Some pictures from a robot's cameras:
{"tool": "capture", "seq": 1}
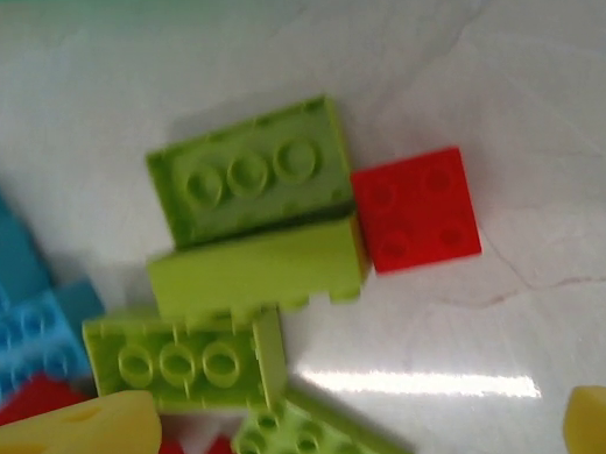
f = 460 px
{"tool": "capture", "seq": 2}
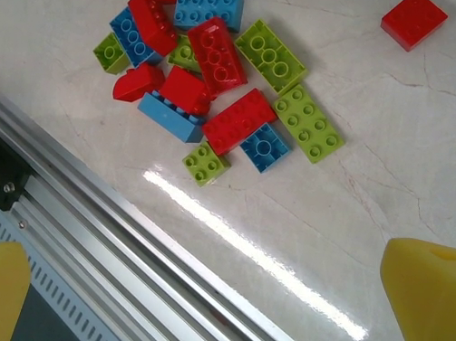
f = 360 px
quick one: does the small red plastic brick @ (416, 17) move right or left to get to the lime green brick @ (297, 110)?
left
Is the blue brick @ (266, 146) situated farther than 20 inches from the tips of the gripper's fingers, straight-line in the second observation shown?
no
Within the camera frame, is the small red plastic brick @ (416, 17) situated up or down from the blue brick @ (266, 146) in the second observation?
up
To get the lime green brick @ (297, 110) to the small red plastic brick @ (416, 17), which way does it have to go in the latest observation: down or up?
up
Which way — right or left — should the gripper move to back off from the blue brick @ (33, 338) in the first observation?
right
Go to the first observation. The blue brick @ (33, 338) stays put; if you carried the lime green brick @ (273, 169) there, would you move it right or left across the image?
left
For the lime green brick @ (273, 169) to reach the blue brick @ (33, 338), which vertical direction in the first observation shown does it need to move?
down
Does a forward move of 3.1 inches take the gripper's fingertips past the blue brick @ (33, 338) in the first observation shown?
yes
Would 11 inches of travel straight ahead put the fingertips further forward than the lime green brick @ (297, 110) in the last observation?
yes
